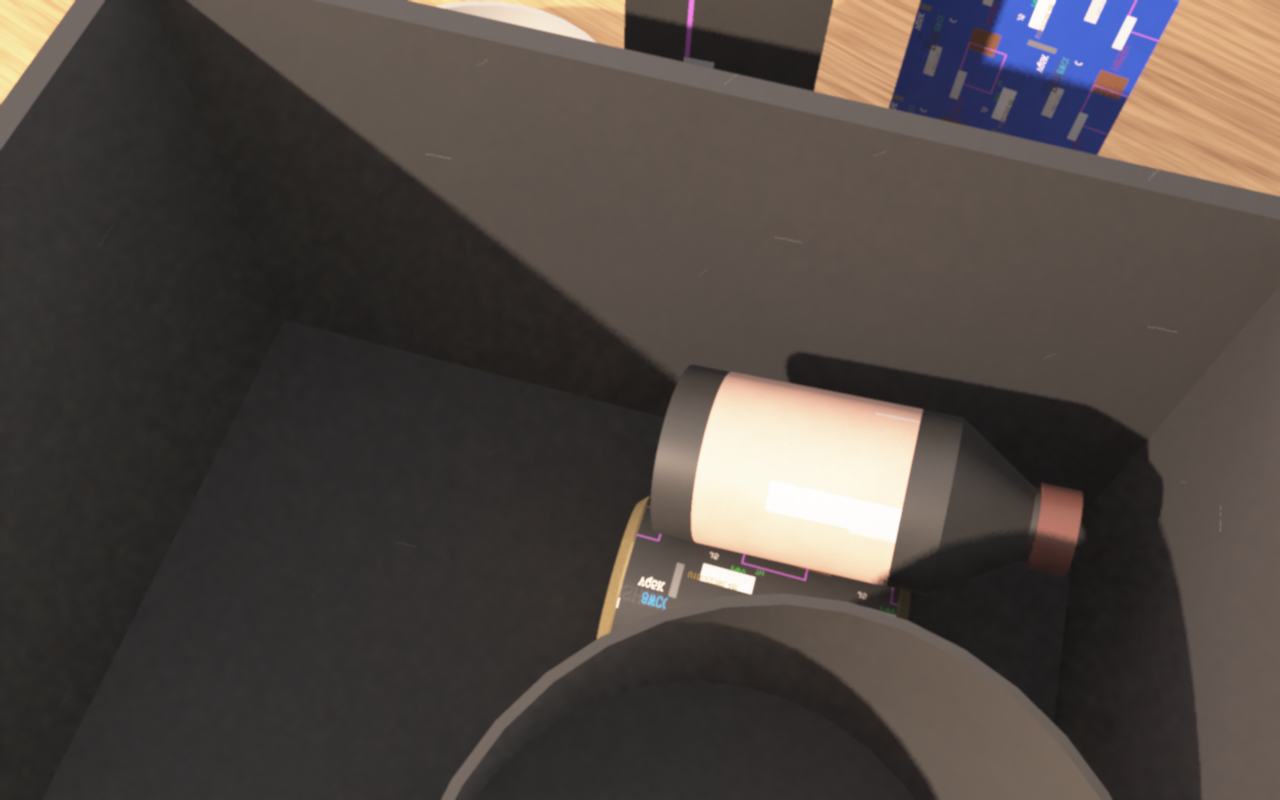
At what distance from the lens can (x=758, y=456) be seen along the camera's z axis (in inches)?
16.29

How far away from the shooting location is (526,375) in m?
0.57

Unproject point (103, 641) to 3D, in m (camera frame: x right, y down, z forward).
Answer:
(-0.218, 0.098, 0.494)

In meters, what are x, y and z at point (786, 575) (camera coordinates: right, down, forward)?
(0.055, 0.065, 0.453)

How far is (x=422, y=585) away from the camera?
525 mm

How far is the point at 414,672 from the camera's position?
0.51 metres

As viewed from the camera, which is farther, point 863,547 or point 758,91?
point 863,547

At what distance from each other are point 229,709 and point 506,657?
0.11 metres

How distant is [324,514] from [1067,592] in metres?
0.33

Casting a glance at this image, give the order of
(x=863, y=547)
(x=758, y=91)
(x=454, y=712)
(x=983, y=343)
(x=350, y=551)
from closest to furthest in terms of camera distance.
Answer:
1. (x=758, y=91)
2. (x=863, y=547)
3. (x=983, y=343)
4. (x=454, y=712)
5. (x=350, y=551)

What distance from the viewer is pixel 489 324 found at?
53.9 cm

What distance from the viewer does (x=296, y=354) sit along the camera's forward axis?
579 mm

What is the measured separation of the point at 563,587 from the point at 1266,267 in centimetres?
29.8

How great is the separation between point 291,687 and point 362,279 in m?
0.18

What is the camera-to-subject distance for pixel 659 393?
0.55 metres

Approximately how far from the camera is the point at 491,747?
0.31 meters

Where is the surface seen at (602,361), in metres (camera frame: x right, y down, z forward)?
(-0.017, -0.017, 0.539)

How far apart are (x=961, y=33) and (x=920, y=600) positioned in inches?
9.59

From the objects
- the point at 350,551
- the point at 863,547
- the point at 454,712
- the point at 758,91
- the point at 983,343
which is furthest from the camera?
the point at 350,551

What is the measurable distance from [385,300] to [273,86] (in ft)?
0.43

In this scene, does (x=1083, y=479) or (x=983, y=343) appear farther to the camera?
(x=1083, y=479)

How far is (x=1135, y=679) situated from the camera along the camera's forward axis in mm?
421

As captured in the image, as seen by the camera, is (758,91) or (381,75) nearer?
(758,91)
